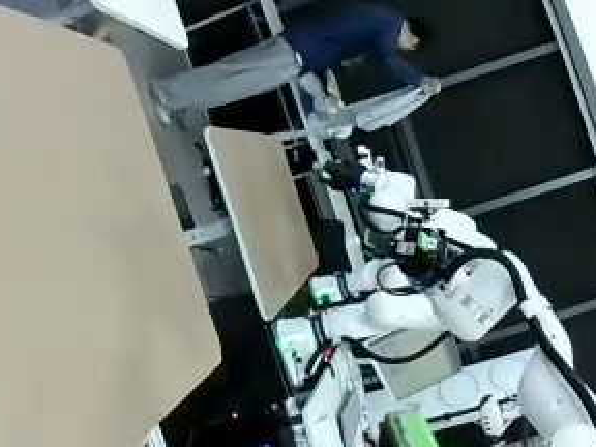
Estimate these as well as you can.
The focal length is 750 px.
Give me the range from the camera to the spot at pixel column 102, row 98. I need it in feet. About 3.7 ft
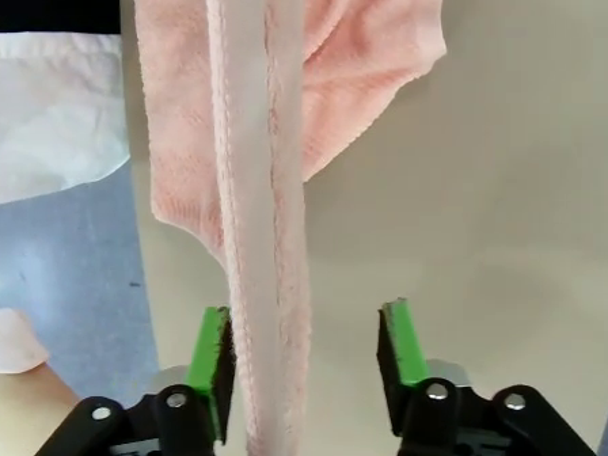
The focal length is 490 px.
Give me the range from the camera to the spot at pixel column 86, row 382. I need it in feet. About 6.5 ft
